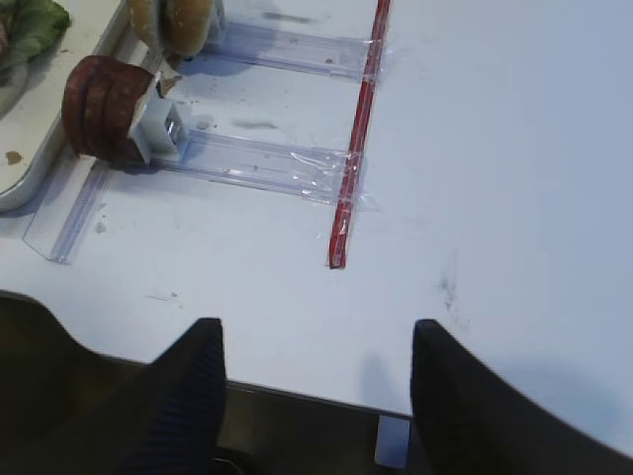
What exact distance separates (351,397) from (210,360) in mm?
179

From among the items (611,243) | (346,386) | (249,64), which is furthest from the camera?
(249,64)

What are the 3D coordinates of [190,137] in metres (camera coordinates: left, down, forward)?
(0.091, -0.060, 0.341)

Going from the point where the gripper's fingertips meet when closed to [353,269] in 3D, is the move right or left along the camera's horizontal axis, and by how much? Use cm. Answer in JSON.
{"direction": "right", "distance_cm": 2.2}

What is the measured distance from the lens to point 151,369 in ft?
0.299

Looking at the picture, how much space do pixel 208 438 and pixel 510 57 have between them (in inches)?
14.66

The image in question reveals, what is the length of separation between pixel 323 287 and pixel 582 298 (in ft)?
0.511

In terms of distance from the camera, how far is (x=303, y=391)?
0.266m

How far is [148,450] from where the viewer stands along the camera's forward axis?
7.1 cm

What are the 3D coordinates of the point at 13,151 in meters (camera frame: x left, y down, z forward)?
(0.207, -0.048, 0.330)

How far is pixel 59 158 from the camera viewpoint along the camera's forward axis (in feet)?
1.074

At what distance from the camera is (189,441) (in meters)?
0.092

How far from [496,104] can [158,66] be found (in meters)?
0.256

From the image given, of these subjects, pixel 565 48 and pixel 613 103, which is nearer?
pixel 613 103

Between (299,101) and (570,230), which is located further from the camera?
(299,101)

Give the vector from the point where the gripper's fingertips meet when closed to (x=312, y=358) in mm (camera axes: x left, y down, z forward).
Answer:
(4, 44, 155)

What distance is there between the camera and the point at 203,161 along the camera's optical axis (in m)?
0.333

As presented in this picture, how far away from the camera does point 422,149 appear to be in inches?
13.44

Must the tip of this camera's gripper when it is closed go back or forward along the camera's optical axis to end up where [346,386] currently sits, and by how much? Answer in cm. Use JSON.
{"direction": "forward", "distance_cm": 14.8}

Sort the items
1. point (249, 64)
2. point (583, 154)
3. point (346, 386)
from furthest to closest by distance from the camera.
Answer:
point (249, 64) > point (583, 154) > point (346, 386)

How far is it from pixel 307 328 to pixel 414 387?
0.172 metres

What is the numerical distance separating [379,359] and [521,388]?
0.260 feet

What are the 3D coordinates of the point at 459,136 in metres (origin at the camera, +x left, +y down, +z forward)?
(-0.101, -0.062, 0.347)

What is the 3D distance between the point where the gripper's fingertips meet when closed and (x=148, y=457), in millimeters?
54

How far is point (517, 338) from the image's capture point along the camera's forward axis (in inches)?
11.09

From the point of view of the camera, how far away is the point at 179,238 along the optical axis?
0.306 m

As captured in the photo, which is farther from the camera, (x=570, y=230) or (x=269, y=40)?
(x=269, y=40)
